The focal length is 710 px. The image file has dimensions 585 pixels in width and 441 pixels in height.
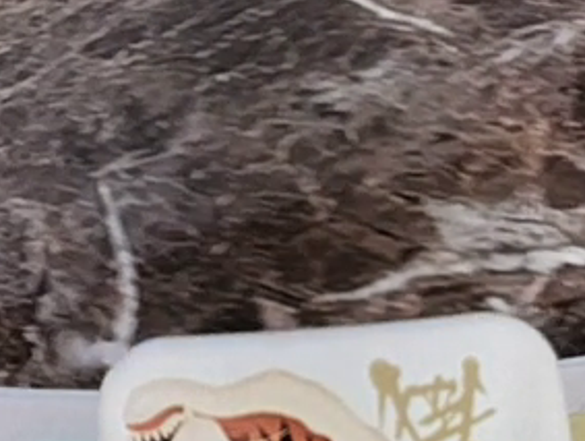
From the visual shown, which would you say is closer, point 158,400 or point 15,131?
point 158,400

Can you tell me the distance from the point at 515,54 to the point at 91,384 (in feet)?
0.482

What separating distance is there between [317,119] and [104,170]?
6.0cm

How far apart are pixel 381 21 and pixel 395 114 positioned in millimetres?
31

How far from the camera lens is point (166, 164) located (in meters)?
0.189

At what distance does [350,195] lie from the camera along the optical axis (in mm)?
183

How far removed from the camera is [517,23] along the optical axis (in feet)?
0.651

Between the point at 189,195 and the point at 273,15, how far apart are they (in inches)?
2.38

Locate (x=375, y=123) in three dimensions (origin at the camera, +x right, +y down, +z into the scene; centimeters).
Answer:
(2.2, -2.6, 19.0)

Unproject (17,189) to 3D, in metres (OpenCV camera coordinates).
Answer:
(-0.077, -0.007, 0.188)

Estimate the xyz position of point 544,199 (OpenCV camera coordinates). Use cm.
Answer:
(6.6, -0.5, 17.9)

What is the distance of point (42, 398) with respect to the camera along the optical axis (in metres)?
0.137

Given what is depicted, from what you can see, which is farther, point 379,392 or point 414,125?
point 414,125

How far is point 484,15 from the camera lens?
200mm

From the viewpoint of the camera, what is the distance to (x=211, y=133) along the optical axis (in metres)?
0.191

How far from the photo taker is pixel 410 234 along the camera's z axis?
179mm

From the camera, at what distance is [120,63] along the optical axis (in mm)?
200

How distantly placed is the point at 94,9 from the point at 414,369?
170 mm

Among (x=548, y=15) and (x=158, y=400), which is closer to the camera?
(x=158, y=400)

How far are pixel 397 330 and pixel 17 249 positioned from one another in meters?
0.133

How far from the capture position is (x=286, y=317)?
0.173m
